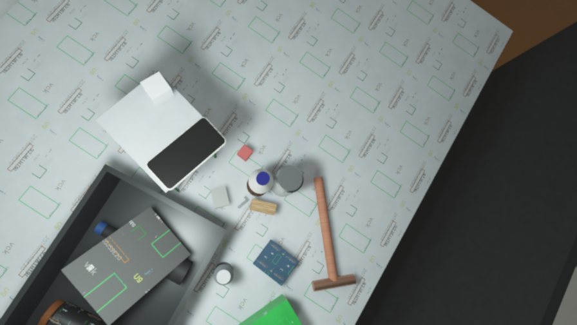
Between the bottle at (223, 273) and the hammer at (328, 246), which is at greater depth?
the hammer
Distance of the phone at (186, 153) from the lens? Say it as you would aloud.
seventy-three centimetres
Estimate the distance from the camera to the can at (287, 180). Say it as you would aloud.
eighty-six centimetres
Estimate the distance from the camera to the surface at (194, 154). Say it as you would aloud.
seventy-three centimetres
